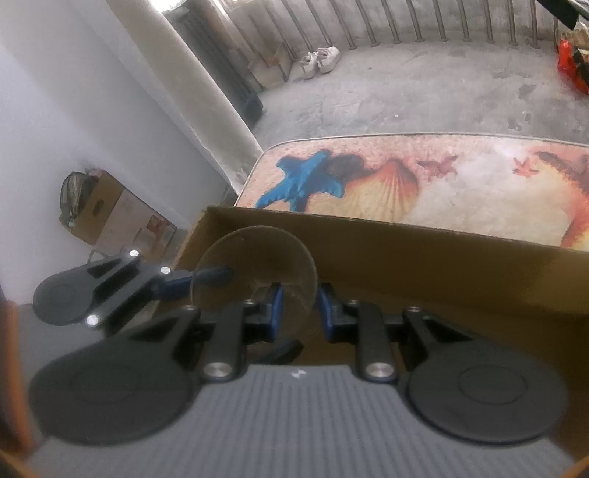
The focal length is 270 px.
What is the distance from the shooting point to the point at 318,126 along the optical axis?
1335 mm

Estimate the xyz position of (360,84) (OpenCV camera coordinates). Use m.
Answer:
(0.383, -0.917, 1.515)

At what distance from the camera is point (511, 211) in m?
0.232

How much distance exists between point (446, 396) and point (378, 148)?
365mm

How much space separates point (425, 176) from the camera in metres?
0.309

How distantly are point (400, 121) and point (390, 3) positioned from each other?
994 mm

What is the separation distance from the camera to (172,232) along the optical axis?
1361mm

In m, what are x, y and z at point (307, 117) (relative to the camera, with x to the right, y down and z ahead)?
(0.041, -0.615, 1.410)

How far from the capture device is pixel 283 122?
1.422m

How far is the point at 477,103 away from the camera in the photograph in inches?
42.99

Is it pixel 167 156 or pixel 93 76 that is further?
pixel 167 156

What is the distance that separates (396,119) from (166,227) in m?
1.325

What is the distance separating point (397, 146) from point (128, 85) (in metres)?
0.985

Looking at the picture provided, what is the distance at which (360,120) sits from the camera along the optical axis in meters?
1.306

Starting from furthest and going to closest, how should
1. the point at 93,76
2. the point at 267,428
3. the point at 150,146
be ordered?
the point at 150,146 → the point at 93,76 → the point at 267,428

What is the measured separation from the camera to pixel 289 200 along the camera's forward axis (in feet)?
1.276

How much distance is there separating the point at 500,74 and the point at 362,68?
93.2 centimetres

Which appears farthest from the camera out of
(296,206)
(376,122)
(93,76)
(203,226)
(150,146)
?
(376,122)

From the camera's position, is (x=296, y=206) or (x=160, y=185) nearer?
(x=296, y=206)

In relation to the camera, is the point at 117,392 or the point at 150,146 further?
the point at 150,146

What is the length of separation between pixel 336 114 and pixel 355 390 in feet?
4.890

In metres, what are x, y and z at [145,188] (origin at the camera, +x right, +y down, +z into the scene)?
(-0.635, -0.168, 0.985)

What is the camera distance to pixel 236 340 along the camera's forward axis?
0.070 metres
